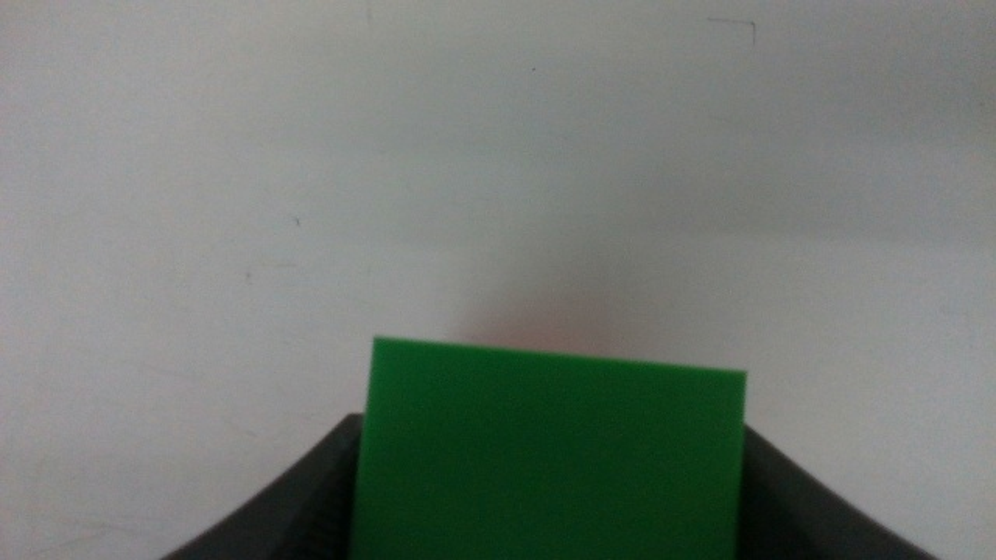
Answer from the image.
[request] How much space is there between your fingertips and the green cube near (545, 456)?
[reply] Looks like 0.9 inches.
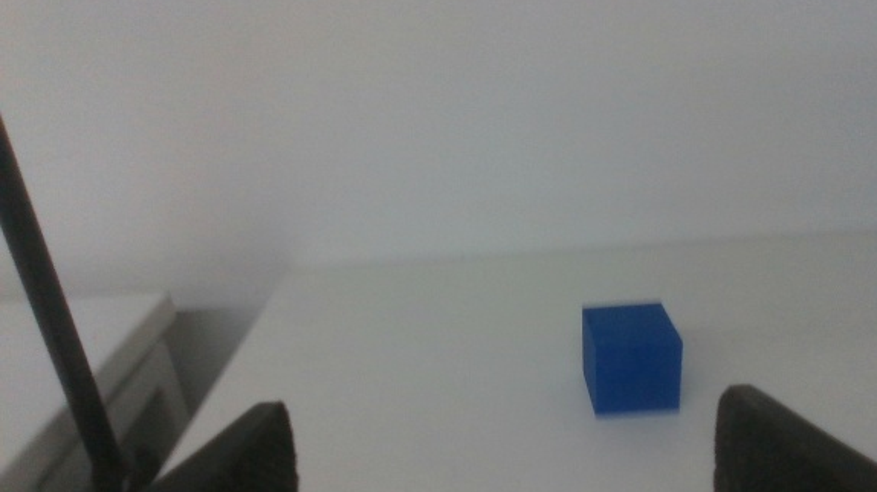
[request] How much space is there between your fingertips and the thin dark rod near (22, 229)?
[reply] Looks like 15.9 inches.
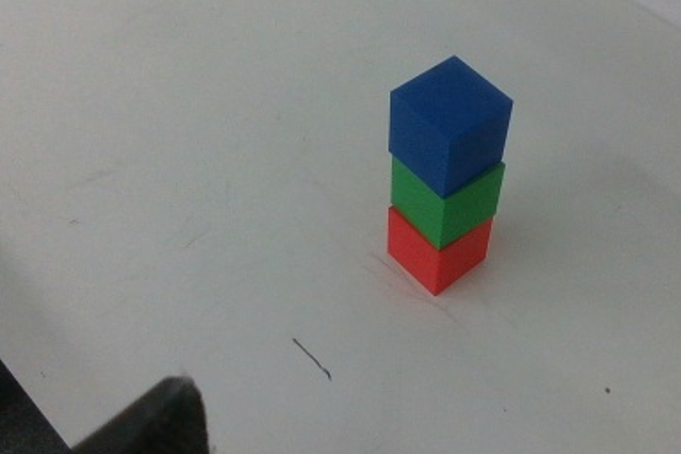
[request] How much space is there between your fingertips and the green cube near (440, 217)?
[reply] Looks like 14.1 inches.
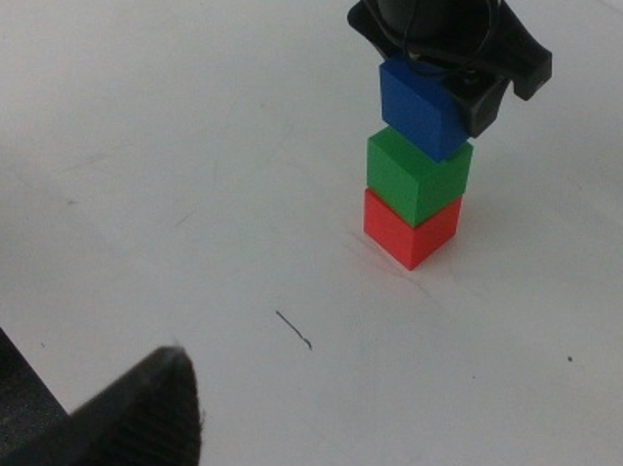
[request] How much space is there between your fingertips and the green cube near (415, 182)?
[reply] Looks like 13.6 inches.
